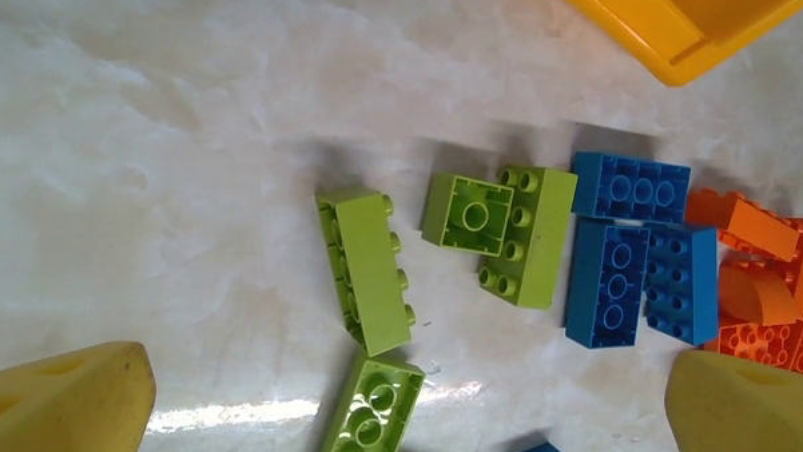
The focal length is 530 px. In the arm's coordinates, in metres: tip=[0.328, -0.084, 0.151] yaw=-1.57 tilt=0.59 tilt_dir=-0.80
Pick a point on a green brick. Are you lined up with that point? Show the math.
Green brick: pixel (364, 437)
Where the gripper would land: (267, 245)
Error right in the image ≈ 0.039 m
Error up in the image ≈ -0.088 m
Image right, in the arm's axes = (cos(yaw), sin(yaw)) = (cos(-1.57), sin(-1.57)) = (0.001, -1.000)
Image up, in the arm's axes = (-sin(yaw), cos(yaw)) = (1.000, 0.001)
Move = error right × image right + error up × image up = 0.039 × (0.001, -1.000) + (-0.088) × (1.000, 0.001) = (-0.088, -0.039) m
Target = tip + move = (0.328, -0.084) + (-0.088, -0.039) = (0.240, -0.123) m
Distance to move = √((-0.088)² + (-0.039)²) = 0.096 m
Lined up (within 0.02 m)? 0.096 ≥ 0.02, so no
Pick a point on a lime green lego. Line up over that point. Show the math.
Lime green lego: pixel (520, 277)
Where the gripper would land: (267, 245)
Error right in the image ≈ 0.104 m
Error up in the image ≈ -0.017 m
Image right, in the arm's axes = (cos(yaw), sin(yaw)) = (cos(-1.57), sin(-1.57)) = (0.001, -1.000)
Image up, in the arm's axes = (-sin(yaw), cos(yaw)) = (1.000, 0.001)
Move = error right × image right + error up × image up = 0.104 × (0.001, -1.000) + (-0.017) × (1.000, 0.001) = (-0.017, -0.104) m
Target = tip + move = (0.328, -0.084) + (-0.017, -0.104) = (0.311, -0.188) m
Distance to move = √((-0.017)² + (-0.104)²) = 0.105 m
Lined up before moving (within 0.02 m)? 0.105 ≥ 0.02, so no
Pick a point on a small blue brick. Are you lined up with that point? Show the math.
Small blue brick: pixel (609, 253)
Where the gripper would land: (267, 245)
Error right in the image ≈ 0.167 m
Error up in the image ≈ -0.013 m
Image right, in the arm's axes = (cos(yaw), sin(yaw)) = (cos(-1.57), sin(-1.57)) = (0.001, -1.000)
Image up, in the arm's axes = (-sin(yaw), cos(yaw)) = (1.000, 0.001)
Move = error right × image right + error up × image up = 0.167 × (0.001, -1.000) + (-0.013) × (1.000, 0.001) = (-0.013, -0.167) m
Target = tip + move = (0.328, -0.084) + (-0.013, -0.167) = (0.315, -0.251) m
Distance to move = √((-0.013)² + (-0.167)²) = 0.168 m
Lined up (within 0.02 m)? 0.168 ≥ 0.02, so no
